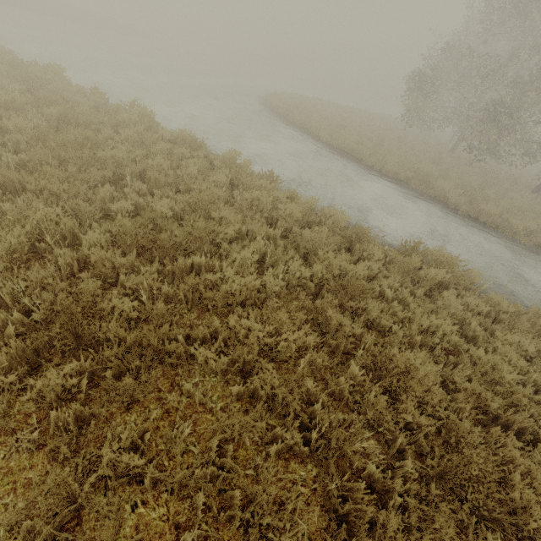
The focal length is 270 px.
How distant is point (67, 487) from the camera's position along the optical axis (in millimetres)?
2035

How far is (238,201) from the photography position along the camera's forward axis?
645 centimetres

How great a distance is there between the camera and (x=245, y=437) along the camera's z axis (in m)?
2.91

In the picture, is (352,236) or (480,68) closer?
(352,236)

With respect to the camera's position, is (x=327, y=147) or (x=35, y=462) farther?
(x=327, y=147)

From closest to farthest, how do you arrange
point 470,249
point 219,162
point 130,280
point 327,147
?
point 130,280 → point 219,162 → point 470,249 → point 327,147

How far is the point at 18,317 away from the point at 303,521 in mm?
3576

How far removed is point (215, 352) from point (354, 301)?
250 cm

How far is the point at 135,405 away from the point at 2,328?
5.51 feet

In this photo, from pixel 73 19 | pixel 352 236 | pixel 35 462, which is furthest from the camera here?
pixel 73 19

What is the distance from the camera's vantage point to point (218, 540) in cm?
227

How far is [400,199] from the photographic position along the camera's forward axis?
11086 mm

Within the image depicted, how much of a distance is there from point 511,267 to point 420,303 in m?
6.13

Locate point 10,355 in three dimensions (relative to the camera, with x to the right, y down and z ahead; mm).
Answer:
(-2577, 842, 2682)

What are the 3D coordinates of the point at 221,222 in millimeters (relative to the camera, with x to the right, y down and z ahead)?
(-984, -950, 5383)

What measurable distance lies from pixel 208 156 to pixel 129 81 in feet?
41.6

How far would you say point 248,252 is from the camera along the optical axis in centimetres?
466

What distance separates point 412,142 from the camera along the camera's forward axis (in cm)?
2222

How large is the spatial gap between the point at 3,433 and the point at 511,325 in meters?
7.58

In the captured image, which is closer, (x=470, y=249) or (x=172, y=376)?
(x=172, y=376)

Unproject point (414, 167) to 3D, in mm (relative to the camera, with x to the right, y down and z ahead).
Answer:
(7384, -5262, 13859)

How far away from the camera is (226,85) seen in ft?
76.8
